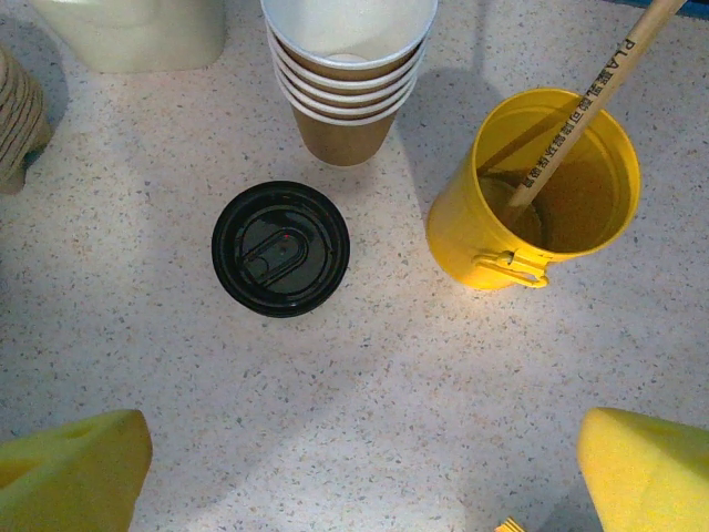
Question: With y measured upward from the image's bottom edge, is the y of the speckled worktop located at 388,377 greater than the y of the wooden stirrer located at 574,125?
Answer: no

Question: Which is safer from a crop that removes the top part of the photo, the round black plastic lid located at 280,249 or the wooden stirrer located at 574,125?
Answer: the round black plastic lid

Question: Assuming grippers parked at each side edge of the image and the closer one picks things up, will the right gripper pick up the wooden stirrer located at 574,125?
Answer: yes

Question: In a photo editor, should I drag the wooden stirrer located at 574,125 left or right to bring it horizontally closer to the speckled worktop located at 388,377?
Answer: left

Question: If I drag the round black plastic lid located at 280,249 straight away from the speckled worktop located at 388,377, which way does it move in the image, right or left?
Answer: left

